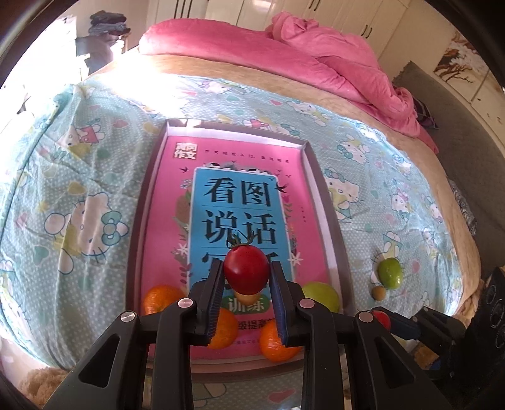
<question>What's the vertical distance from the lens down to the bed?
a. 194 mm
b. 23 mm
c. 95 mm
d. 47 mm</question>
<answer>a</answer>
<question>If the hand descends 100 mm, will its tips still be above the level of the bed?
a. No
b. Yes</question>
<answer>a</answer>
